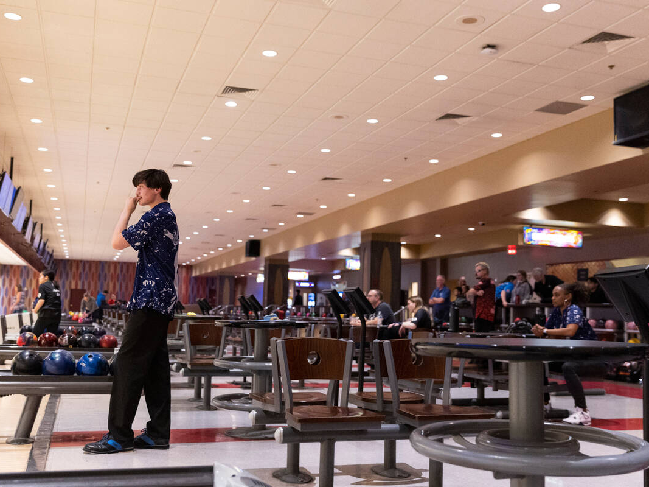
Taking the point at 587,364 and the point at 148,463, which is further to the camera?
the point at 587,364

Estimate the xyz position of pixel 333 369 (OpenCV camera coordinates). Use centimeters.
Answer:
(5, 65, 341)

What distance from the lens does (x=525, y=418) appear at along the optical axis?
6.33 ft

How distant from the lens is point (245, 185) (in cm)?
1390

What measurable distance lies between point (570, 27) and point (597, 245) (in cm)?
1125

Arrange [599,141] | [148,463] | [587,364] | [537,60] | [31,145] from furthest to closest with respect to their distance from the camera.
[31,145], [599,141], [537,60], [587,364], [148,463]

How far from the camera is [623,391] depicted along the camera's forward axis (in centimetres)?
849

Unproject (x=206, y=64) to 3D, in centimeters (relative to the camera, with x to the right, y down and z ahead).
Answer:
(-129, -195, 716)

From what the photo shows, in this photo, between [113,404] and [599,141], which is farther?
[599,141]

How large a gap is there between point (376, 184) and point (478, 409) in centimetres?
1033

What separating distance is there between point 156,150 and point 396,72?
5.27 meters

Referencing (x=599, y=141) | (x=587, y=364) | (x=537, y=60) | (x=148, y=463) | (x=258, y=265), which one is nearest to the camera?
(x=148, y=463)

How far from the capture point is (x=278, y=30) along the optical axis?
624cm

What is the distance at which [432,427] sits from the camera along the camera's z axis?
202cm

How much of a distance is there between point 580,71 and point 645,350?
582 centimetres

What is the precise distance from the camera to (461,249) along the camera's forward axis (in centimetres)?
1939

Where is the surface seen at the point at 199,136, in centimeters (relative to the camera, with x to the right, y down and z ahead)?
(-194, -165, 1012)

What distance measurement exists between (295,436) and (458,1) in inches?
162

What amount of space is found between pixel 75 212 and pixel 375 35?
1428cm

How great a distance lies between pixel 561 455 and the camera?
180 centimetres

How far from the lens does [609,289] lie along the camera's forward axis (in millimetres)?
2701

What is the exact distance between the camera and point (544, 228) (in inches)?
558

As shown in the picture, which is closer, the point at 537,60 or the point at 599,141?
the point at 537,60
